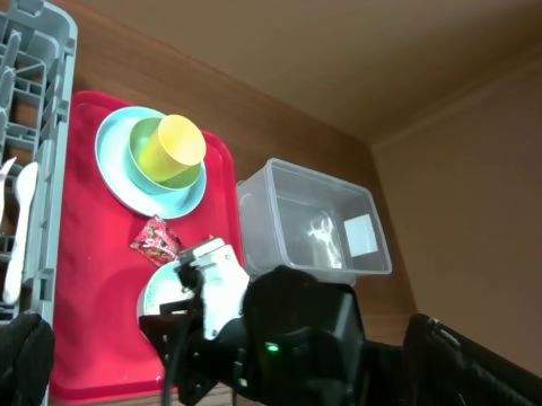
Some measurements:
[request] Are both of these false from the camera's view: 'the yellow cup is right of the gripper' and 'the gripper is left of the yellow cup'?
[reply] yes
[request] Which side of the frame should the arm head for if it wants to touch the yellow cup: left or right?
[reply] left
